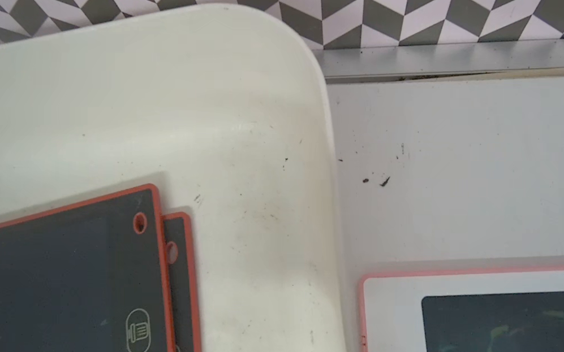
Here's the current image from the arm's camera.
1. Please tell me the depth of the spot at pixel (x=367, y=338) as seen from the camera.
184 millimeters.
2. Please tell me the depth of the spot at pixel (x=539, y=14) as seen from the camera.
225 millimeters.
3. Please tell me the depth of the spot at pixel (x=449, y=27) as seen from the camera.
234 millimeters.
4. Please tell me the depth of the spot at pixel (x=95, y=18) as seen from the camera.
225 millimeters.
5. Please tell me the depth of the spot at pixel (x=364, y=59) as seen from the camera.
246 millimeters.
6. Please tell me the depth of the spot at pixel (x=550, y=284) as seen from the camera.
190 millimeters.
